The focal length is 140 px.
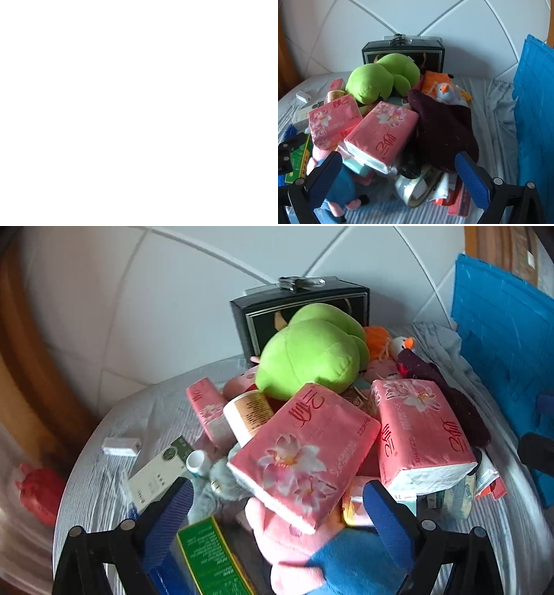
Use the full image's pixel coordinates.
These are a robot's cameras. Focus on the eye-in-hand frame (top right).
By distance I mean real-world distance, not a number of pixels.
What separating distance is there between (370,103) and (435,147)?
0.17m

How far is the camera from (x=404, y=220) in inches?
8.30

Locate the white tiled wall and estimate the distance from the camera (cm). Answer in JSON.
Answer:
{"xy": [401, 5], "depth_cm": 43.2}

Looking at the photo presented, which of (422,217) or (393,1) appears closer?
(422,217)

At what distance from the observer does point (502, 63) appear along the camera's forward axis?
568 millimetres

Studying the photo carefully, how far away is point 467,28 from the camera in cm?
47.9

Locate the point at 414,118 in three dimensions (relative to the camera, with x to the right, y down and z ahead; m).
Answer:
(-0.003, 0.012, 0.239)

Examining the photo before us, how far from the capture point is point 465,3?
402 mm

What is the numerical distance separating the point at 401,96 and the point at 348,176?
0.24 m

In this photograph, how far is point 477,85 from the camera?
55.2 centimetres

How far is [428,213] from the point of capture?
224 mm

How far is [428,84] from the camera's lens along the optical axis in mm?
405

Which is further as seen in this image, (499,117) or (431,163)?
(499,117)

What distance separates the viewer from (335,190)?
7.08 inches

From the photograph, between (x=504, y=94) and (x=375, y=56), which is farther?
(x=504, y=94)

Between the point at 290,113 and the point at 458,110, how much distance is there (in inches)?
26.26

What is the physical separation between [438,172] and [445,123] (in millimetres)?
97

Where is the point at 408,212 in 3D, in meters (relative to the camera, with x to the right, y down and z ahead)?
(-0.009, 0.206, 0.225)
